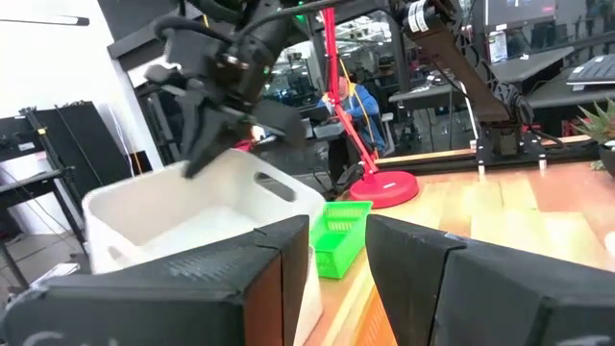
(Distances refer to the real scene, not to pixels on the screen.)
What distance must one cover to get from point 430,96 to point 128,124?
4.23 m

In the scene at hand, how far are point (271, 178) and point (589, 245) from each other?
1.358ft

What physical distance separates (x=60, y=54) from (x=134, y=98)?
2.897 feet

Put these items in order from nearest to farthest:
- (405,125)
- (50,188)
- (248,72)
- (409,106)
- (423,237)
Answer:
(423,237) → (248,72) → (409,106) → (50,188) → (405,125)

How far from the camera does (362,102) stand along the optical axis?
264.7 centimetres

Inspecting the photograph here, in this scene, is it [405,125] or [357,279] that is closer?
[357,279]

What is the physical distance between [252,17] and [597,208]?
55.1 cm

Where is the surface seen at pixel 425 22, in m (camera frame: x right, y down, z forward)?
(0.176, -0.236, 0.474)

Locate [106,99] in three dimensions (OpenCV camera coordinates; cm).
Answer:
(-262.8, -98.8, 396.7)

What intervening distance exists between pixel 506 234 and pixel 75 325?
0.53m

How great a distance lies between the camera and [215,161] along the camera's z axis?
0.34m

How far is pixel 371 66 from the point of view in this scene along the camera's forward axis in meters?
3.06

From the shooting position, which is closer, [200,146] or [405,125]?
[200,146]

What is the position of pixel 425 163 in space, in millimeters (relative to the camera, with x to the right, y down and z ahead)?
(293, -31, 792)

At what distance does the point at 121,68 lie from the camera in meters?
4.16

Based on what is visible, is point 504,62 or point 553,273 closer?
point 553,273

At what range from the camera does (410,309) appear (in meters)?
0.07

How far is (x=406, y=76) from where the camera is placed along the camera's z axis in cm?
127.7

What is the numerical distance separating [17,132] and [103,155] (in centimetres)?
132.2

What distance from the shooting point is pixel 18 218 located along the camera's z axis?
11.400 feet

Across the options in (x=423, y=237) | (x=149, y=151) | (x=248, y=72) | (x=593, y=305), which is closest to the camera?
(x=593, y=305)

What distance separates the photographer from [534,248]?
0.41 metres

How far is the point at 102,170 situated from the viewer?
394.7 centimetres
